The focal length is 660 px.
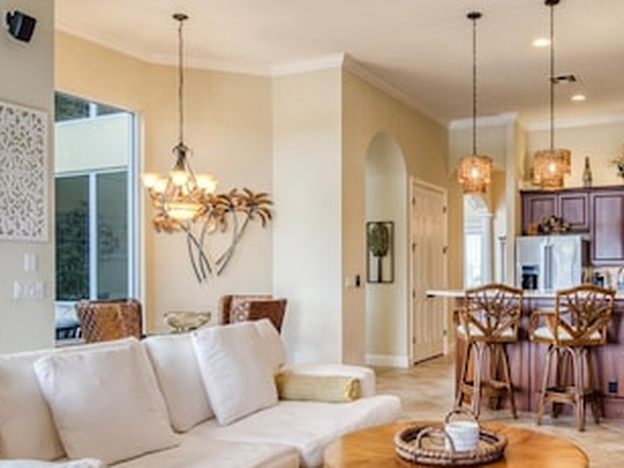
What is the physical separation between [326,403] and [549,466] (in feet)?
5.27

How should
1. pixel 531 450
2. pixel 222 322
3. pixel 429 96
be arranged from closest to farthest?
pixel 531 450 → pixel 222 322 → pixel 429 96

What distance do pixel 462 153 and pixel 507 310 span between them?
4587mm

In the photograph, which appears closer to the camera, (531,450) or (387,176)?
(531,450)

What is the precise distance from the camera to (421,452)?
2232 millimetres

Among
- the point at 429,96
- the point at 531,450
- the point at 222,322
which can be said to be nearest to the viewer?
the point at 531,450

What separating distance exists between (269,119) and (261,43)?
90 cm

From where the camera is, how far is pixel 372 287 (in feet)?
27.2

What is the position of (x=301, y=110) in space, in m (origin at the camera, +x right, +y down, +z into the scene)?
(-0.07, -1.24, 6.93)

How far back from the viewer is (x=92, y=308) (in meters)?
5.13

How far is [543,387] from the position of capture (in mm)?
5000

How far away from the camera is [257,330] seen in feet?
12.3

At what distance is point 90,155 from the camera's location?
6.64 meters

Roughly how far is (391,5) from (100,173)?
10.4 feet

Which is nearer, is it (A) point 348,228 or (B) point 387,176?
(A) point 348,228

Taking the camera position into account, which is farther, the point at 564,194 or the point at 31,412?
the point at 564,194

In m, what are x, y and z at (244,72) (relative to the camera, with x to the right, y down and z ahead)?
(-0.65, -1.63, 7.06)

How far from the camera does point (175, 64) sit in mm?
6910

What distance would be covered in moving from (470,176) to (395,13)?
1.49 m

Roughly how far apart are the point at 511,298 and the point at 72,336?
3.82 m

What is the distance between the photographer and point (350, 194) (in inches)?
266

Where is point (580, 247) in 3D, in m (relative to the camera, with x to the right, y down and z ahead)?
(3.47, 0.17, 8.16)

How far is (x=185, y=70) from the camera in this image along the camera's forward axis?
6.97 metres
